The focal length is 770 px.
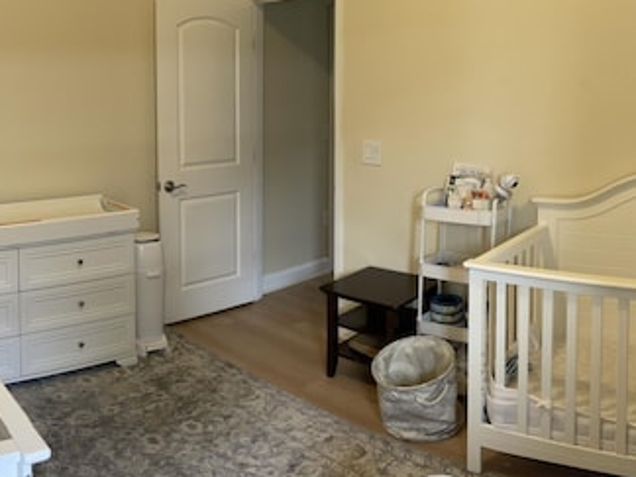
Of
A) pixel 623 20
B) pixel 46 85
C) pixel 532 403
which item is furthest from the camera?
pixel 46 85

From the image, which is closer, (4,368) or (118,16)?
(4,368)

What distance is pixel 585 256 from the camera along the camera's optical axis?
325cm

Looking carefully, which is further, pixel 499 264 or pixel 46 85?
pixel 46 85

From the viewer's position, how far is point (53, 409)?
327 centimetres

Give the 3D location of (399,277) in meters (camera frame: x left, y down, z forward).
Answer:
(-0.40, 0.20, 3.86)

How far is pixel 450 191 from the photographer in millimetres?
3524

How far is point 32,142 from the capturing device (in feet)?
12.8

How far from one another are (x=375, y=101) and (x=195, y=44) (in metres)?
1.13

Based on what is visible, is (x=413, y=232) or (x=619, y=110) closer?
(x=619, y=110)

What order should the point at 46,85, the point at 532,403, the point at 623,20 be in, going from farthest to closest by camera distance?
1. the point at 46,85
2. the point at 623,20
3. the point at 532,403

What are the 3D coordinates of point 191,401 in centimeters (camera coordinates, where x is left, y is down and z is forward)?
(56, 72, 338)

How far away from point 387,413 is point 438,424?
205 mm

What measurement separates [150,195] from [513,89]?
82.9 inches

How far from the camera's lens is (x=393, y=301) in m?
3.49

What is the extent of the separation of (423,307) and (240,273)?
154 centimetres

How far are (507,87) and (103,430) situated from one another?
229cm

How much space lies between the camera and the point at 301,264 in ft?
17.8

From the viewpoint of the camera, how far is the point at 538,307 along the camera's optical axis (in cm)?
324

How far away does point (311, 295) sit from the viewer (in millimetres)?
5066

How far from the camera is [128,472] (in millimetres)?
2758

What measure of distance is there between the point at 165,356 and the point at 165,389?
45 cm

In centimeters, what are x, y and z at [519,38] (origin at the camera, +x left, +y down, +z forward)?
(-89, -88, 340)
